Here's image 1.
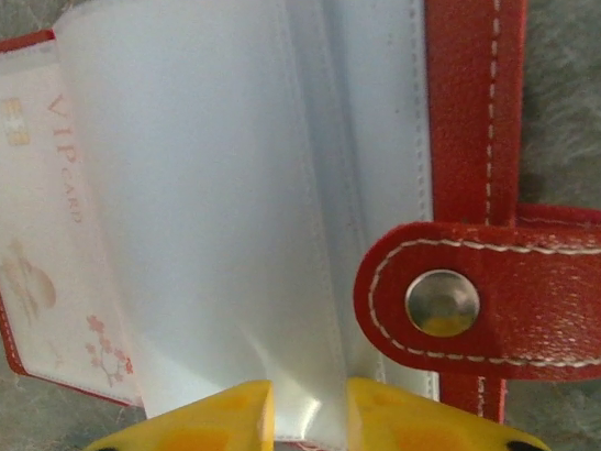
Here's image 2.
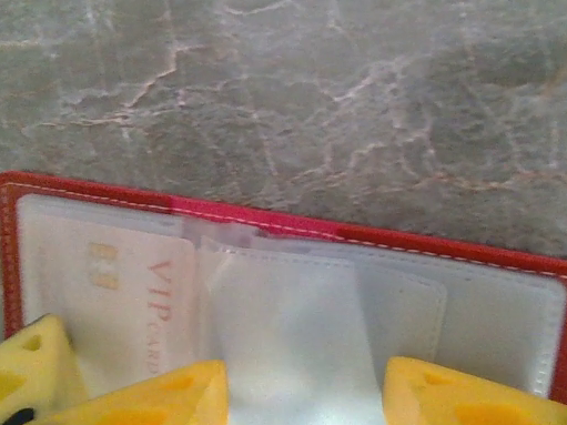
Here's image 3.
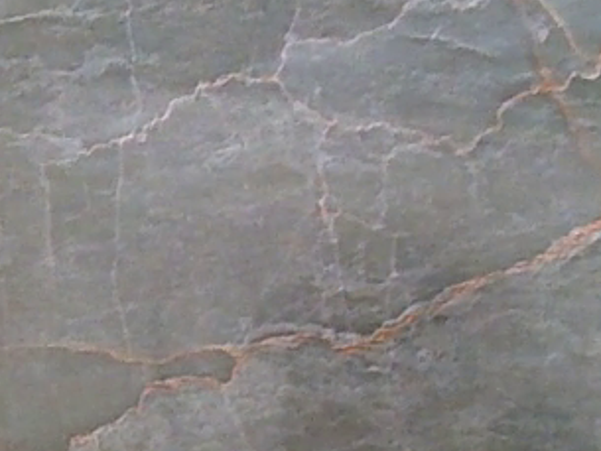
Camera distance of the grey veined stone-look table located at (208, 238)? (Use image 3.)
About 4.0 in.
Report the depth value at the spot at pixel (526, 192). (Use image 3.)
About 3.9 in.
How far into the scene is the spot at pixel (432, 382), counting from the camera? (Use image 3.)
About 3.8 in.
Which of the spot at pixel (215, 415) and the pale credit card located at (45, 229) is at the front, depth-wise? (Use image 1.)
The spot at pixel (215, 415).
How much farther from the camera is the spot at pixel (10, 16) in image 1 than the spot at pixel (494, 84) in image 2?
1.5 in.
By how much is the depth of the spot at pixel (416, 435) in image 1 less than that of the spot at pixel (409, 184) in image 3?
1.2 in.
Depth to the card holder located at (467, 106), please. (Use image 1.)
About 2.6 in.
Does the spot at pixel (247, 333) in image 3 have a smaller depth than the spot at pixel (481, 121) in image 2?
No.
